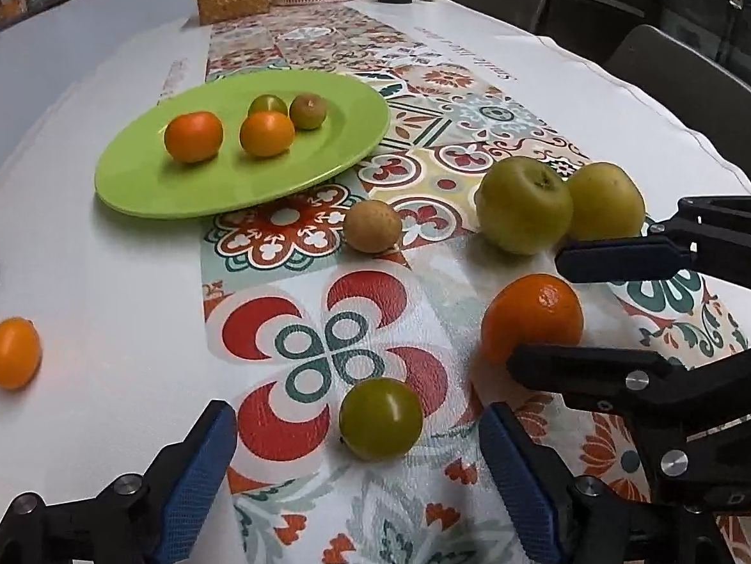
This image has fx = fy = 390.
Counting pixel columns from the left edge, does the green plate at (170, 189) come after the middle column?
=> no
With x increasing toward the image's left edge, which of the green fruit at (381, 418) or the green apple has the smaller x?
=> the green apple
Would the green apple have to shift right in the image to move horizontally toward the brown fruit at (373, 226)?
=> no
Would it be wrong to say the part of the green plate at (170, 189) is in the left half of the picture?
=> no
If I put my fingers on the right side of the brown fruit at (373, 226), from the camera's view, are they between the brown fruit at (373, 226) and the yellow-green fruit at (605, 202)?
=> yes
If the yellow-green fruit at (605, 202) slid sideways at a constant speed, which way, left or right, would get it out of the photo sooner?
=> right
